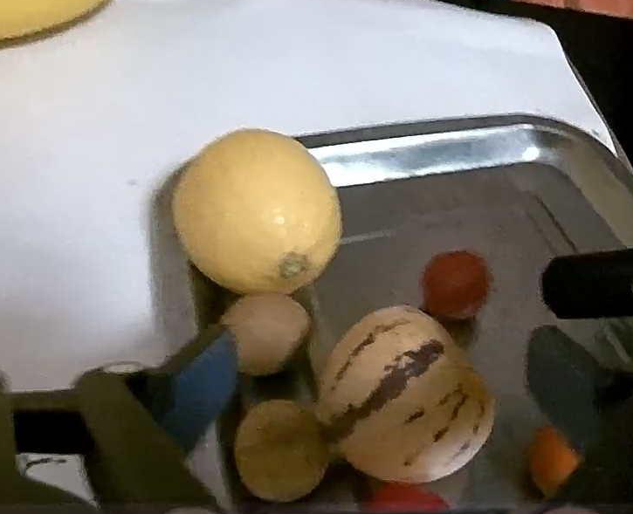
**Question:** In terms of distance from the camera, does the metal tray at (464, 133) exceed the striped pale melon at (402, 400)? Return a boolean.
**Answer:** True

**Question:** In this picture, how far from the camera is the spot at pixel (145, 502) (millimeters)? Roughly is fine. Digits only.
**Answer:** 70

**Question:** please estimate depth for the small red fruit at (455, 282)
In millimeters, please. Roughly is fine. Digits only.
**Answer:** 217

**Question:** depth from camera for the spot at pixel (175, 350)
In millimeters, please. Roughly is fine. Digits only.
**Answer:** 211

